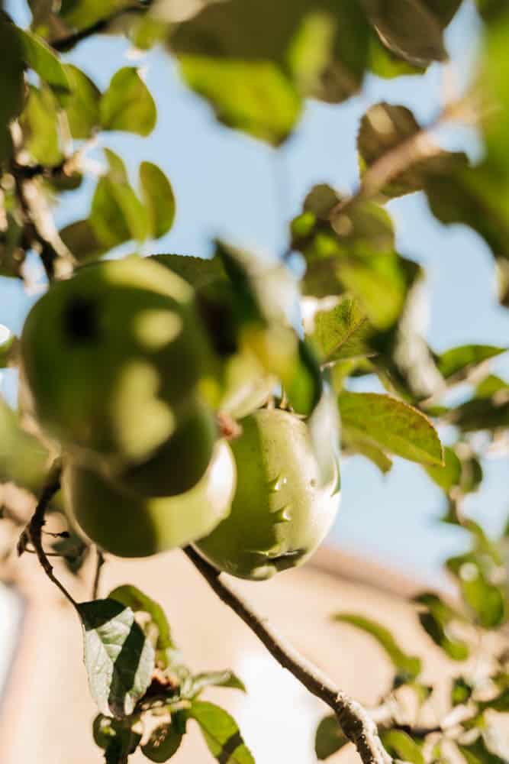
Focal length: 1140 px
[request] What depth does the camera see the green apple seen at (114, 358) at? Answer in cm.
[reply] 38.9 cm
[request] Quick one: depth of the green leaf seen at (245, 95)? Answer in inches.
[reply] 14.3 in
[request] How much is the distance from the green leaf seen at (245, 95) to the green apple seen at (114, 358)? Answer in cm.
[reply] 9.8 cm
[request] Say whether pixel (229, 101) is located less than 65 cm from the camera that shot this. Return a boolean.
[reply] true
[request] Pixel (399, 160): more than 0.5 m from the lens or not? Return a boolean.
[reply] false
